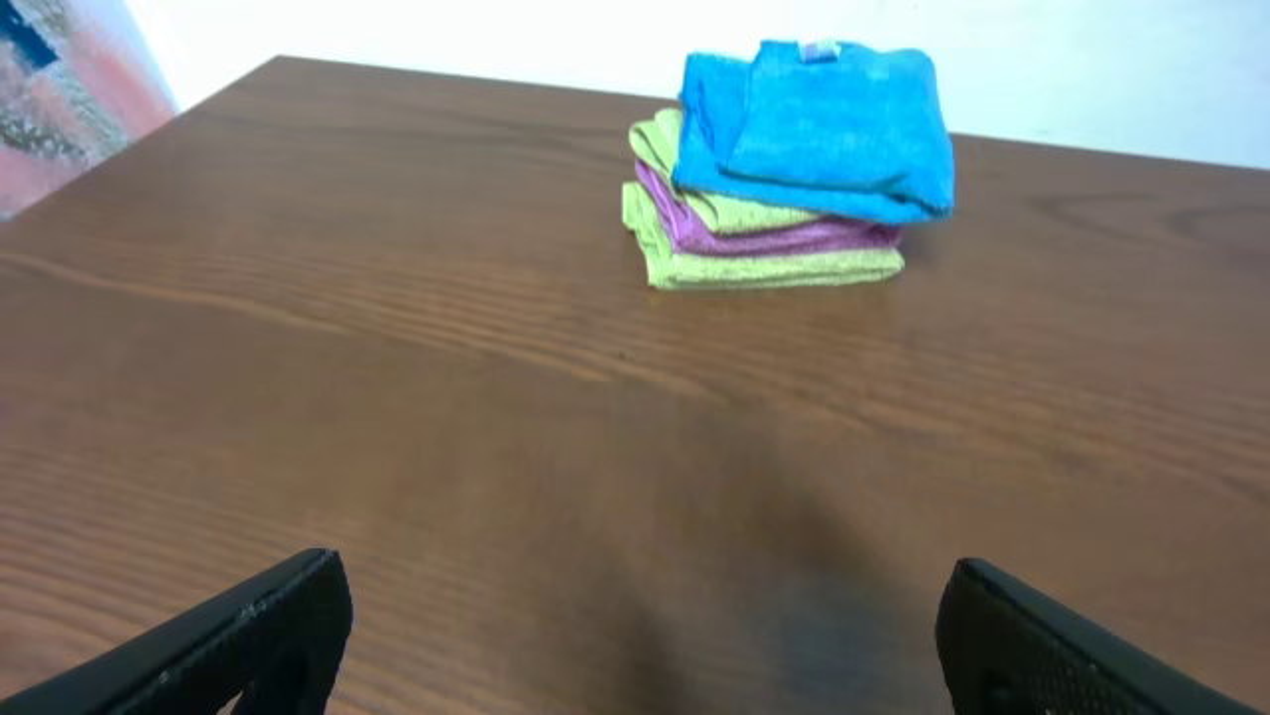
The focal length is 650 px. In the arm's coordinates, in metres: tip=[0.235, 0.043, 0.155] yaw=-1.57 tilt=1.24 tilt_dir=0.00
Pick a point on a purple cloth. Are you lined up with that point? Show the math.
Purple cloth: pixel (826, 235)
Going straight down, the gripper lands: below the picture
Offset right in the picture ≈ 0.111 m
Offset up in the picture ≈ 0.274 m
Picture right, in the arm's axes = (cos(yaw), sin(yaw)) = (cos(-1.57), sin(-1.57)) = (0.001, -1.000)
Picture up, in the arm's axes = (-sin(yaw), cos(yaw)) = (1.000, 0.001)
Move = offset right * picture right + offset up * picture up = 0.111 * (0.001, -1.000) + 0.274 * (1.000, 0.001) = (0.274, -0.111) m
New position = tip + move = (0.235, 0.043) + (0.274, -0.111) = (0.509, -0.068) m
Distance to move = sqrt(0.274^2 + (-0.111)^2) = 0.296 m
Lined up (within 0.02 m)? 0.296 >= 0.02, so no
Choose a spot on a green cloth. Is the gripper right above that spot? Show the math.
Green cloth: pixel (681, 271)
Going straight down, the gripper lands: below the picture
Offset right in the picture ≈ 0.026 m
Offset up in the picture ≈ 0.262 m
Picture right, in the arm's axes = (cos(yaw), sin(yaw)) = (cos(-1.57), sin(-1.57)) = (0.001, -1.000)
Picture up, in the arm's axes = (-sin(yaw), cos(yaw)) = (1.000, 0.001)
Move = offset right * picture right + offset up * picture up = 0.026 * (0.001, -1.000) + 0.262 * (1.000, 0.001) = (0.262, -0.026) m
New position = tip + move = (0.235, 0.043) + (0.262, -0.026) = (0.497, 0.017) m
Distance to move = sqrt(0.262^2 + (-0.026)^2) = 0.263 m
Lined up (within 0.02 m)? 0.263 >= 0.02, so no
